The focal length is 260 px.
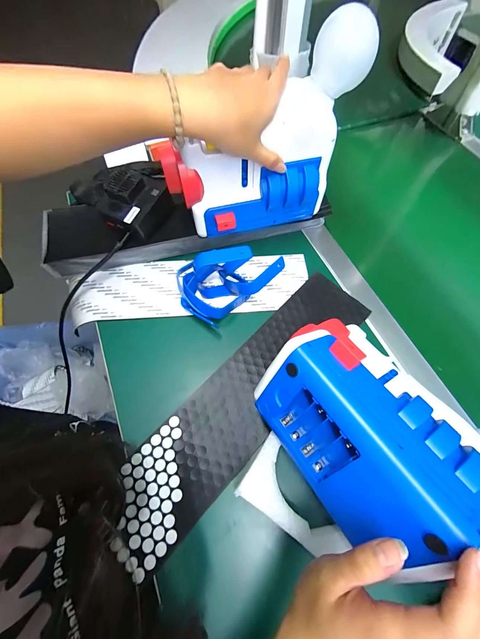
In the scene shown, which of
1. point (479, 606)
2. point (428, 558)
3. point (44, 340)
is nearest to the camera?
point (479, 606)

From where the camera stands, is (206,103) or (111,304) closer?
(206,103)

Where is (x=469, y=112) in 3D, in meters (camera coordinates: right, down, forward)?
(0.472, -0.420, 0.548)

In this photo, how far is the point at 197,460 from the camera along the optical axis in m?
0.288

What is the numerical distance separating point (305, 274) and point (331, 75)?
220mm

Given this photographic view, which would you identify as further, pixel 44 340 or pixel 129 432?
pixel 44 340

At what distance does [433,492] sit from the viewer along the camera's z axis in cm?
15.2

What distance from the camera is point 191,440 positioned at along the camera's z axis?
29.9 cm

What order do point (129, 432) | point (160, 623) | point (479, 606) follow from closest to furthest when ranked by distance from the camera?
point (479, 606)
point (160, 623)
point (129, 432)

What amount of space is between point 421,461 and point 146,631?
27.0cm

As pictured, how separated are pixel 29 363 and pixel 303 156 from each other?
1.019 m

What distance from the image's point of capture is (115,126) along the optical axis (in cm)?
22.1

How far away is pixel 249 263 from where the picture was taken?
0.419 meters

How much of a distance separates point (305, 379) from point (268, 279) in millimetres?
185

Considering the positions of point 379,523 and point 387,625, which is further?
point 379,523

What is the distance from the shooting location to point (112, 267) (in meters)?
0.414

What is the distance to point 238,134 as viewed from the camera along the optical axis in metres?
0.247

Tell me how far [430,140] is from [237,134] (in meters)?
0.653

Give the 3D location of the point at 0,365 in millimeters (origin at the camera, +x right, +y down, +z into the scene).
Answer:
(-762, 154, 874)

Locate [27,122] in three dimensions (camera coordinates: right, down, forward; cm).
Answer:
(-15.1, -13.8, 20.6)

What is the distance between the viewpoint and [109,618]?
0.221 m

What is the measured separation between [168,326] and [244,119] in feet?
0.810

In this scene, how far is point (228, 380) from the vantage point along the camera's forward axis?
33.1cm
